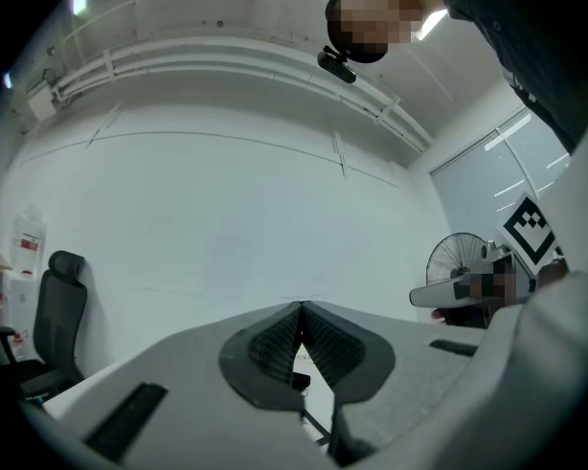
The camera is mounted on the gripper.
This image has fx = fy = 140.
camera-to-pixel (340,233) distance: 0.993 metres
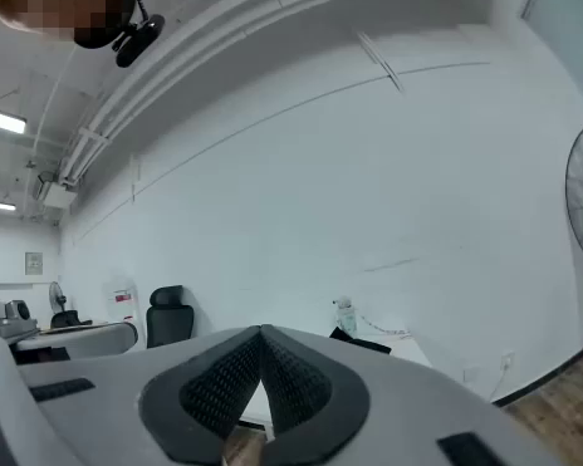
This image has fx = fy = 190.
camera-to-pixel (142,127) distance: 1.731 metres
